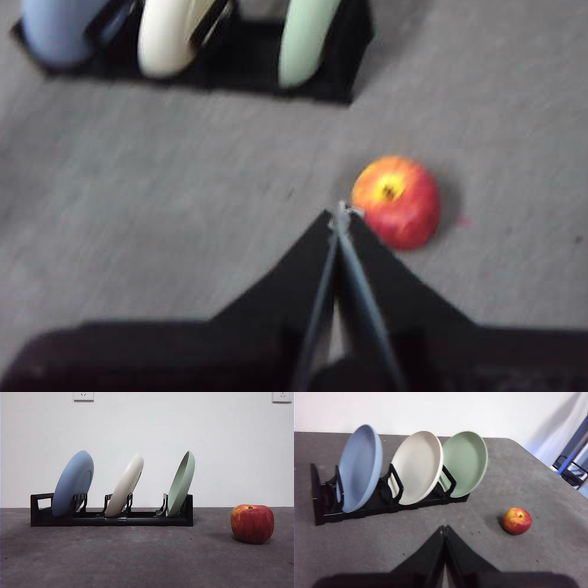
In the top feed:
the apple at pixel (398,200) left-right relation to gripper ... right
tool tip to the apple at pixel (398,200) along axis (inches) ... 9.4
